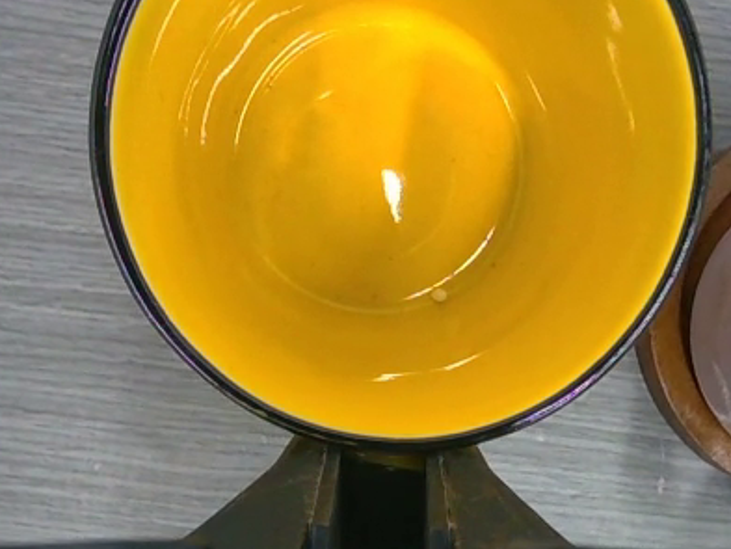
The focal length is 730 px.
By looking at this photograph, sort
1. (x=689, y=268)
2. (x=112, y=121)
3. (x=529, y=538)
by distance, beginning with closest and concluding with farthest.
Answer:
(x=529, y=538) → (x=112, y=121) → (x=689, y=268)

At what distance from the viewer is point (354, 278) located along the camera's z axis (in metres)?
0.14

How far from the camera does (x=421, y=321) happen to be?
0.13 metres

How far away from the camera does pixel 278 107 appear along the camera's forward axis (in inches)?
5.19

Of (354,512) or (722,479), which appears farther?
(722,479)

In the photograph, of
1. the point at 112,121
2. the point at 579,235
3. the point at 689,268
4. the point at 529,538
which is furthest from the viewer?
the point at 689,268

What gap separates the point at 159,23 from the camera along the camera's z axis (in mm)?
107

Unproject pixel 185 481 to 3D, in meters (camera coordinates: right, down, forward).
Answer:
(-0.051, 0.058, 0.203)

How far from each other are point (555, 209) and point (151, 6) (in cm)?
7.3

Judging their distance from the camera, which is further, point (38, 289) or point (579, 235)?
point (38, 289)

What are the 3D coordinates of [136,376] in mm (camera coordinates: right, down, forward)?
(-64, 29, 204)

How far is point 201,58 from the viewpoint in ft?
0.38

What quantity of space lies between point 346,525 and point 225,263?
0.158 feet

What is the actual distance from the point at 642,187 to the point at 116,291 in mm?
145

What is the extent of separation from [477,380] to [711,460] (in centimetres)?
12.5

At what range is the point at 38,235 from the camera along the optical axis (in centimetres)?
20.4

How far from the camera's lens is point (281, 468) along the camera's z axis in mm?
105

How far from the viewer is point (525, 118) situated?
0.13 m

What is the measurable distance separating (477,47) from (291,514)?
0.09 m

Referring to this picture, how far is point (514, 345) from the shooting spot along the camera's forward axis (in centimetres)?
11.9

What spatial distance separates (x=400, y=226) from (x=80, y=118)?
4.46 inches

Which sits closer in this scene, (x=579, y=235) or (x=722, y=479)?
(x=579, y=235)

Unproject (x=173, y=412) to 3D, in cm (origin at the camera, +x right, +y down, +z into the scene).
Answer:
(-5.4, 3.9, 20.4)
